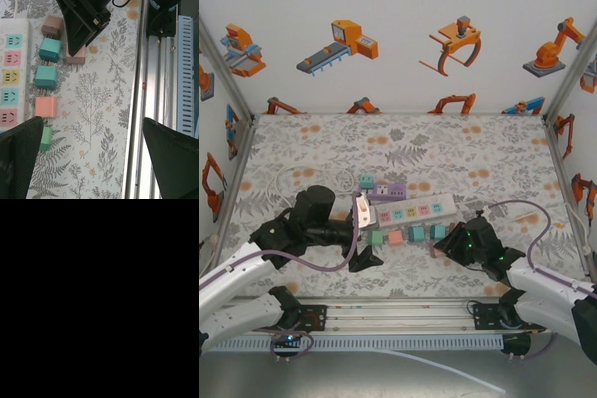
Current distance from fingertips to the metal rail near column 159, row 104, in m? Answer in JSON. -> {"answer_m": 0.256}
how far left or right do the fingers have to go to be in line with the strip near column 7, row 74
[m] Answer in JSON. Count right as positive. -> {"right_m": -0.175}
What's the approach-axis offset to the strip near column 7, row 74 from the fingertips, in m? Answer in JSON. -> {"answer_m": 0.169}
